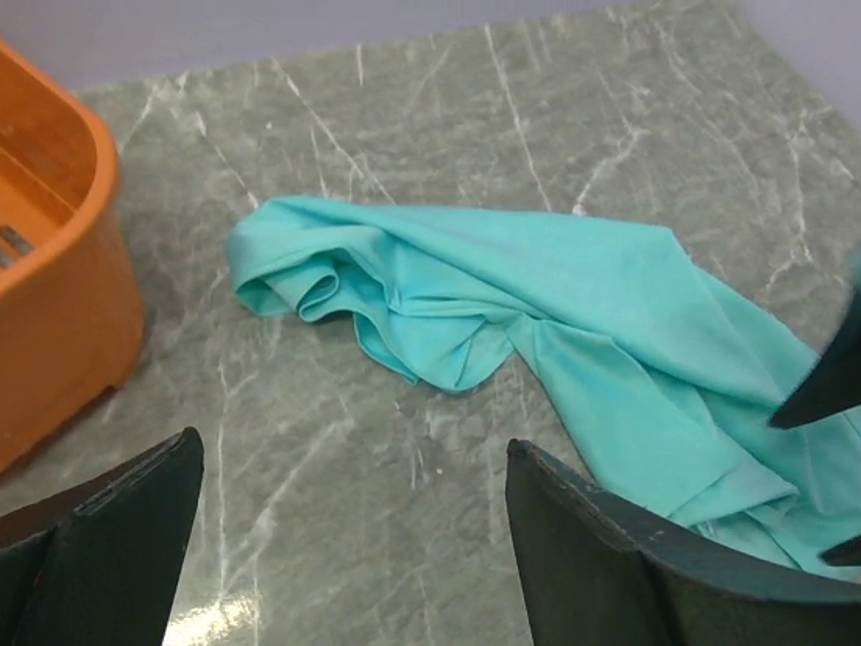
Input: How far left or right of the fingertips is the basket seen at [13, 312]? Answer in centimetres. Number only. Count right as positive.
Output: -16.3
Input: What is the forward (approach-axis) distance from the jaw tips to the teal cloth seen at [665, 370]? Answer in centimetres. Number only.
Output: 20.4
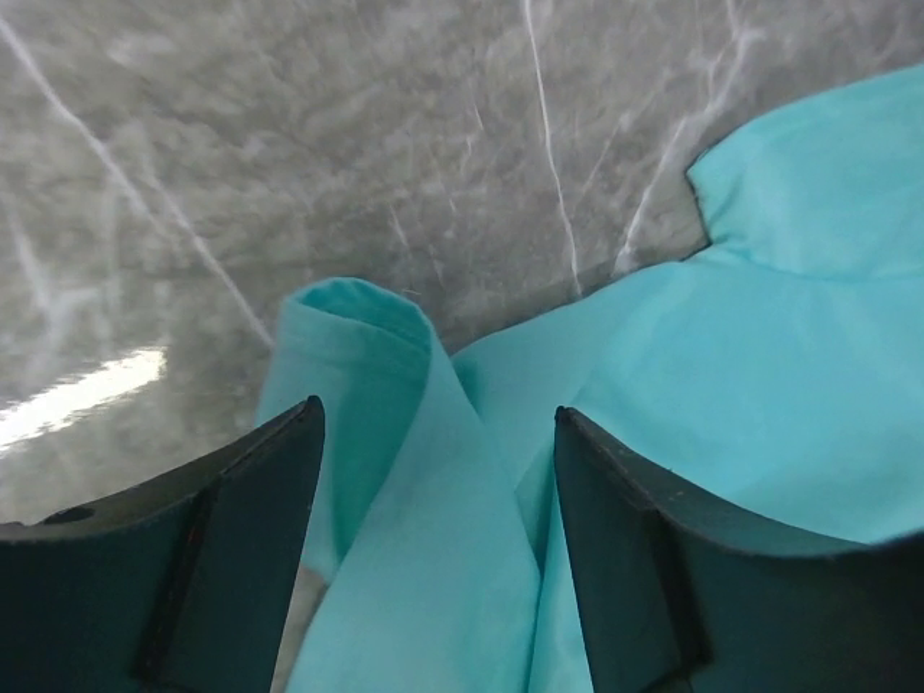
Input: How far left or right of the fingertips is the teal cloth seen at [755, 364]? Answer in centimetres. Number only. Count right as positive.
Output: 15.7
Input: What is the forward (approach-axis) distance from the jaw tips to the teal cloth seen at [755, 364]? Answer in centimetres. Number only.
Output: 9.9
